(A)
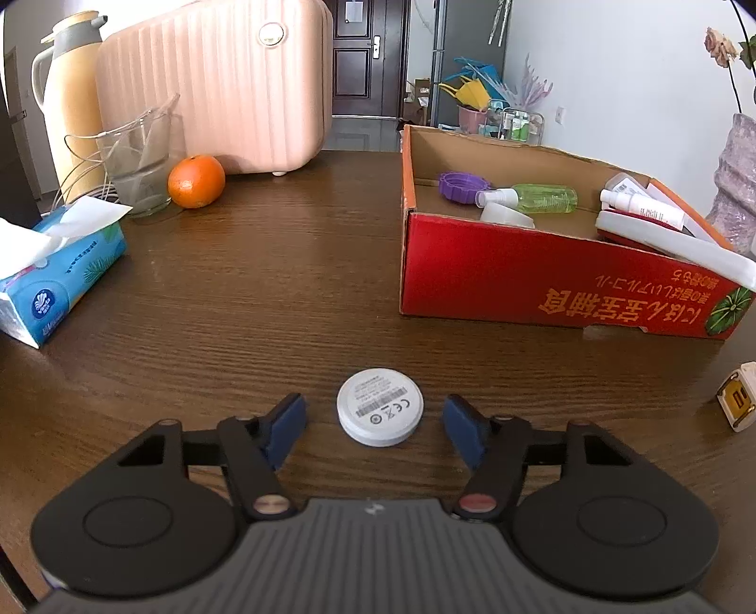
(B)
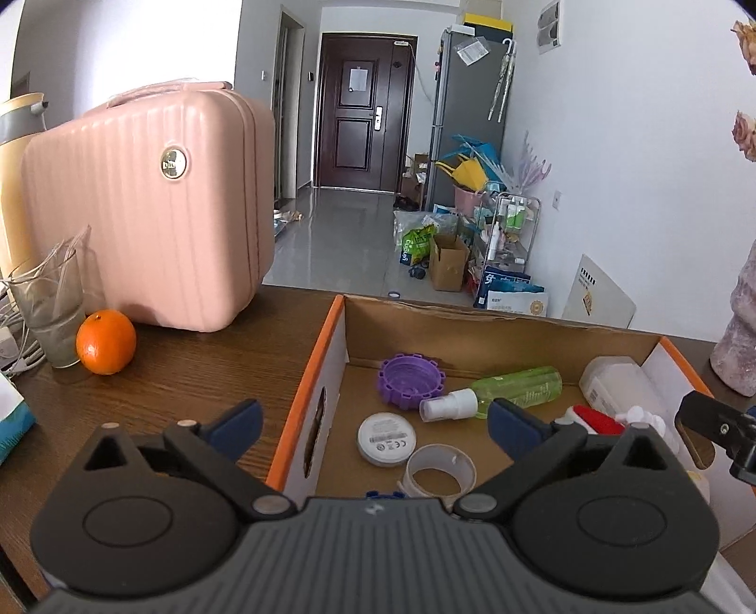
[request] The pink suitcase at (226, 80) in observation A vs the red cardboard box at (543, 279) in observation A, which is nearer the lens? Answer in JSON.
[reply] {"estimate": "red cardboard box"}
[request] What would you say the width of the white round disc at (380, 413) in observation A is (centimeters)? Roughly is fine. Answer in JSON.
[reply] {"estimate_cm": 4}
